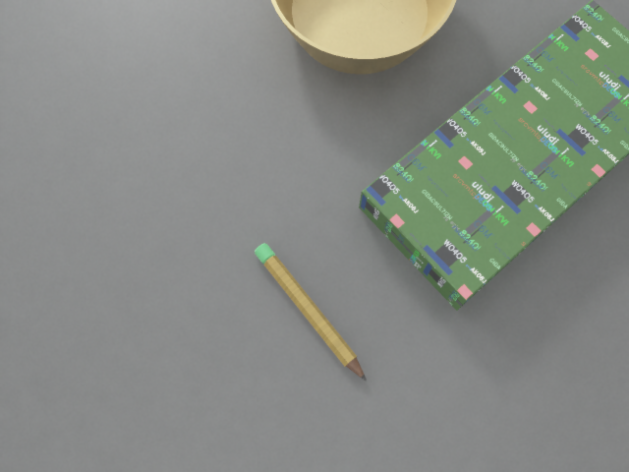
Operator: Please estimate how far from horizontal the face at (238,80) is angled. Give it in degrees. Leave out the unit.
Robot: 0
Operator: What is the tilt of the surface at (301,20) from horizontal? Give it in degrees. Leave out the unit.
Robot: 0
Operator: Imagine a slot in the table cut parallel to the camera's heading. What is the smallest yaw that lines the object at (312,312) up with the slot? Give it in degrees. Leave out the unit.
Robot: 38
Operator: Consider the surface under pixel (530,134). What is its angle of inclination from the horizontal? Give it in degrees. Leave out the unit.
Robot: 0
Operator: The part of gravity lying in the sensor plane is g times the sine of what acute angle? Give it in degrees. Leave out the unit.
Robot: 18
